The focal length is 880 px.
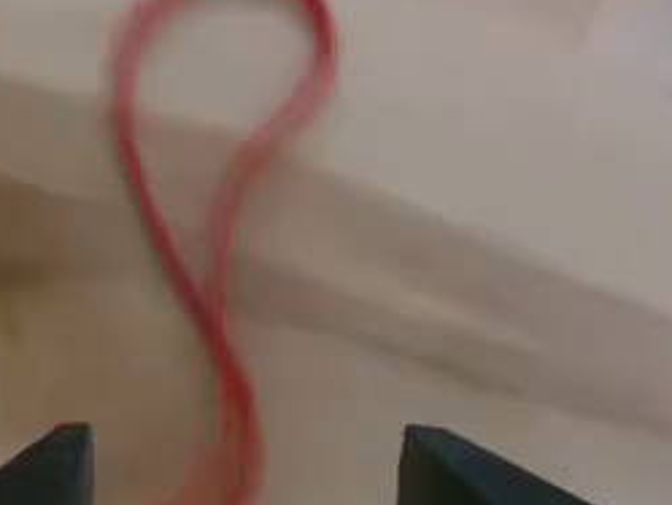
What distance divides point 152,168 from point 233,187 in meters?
0.01

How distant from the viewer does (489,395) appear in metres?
0.14

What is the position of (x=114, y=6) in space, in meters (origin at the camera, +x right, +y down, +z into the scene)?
(-0.032, -0.036, 0.127)

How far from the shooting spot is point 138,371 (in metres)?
0.13

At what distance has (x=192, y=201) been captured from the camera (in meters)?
0.13

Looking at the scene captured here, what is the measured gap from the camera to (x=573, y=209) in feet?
0.46

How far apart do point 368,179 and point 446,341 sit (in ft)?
0.09

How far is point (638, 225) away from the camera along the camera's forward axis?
14.4 cm

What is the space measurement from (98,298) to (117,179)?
0.058ft

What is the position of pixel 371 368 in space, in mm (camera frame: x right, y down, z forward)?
(5, 18, 135)

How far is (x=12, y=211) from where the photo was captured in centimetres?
12.4

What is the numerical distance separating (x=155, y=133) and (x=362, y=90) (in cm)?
3.1

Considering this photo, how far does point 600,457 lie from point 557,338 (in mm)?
20

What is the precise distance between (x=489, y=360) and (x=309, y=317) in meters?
0.03

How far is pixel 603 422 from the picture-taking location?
142 mm

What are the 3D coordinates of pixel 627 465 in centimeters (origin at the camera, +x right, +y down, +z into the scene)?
(4.4, 3.3, 14.3)

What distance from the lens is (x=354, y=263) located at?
0.13m

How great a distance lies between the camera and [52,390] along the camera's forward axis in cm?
12.4
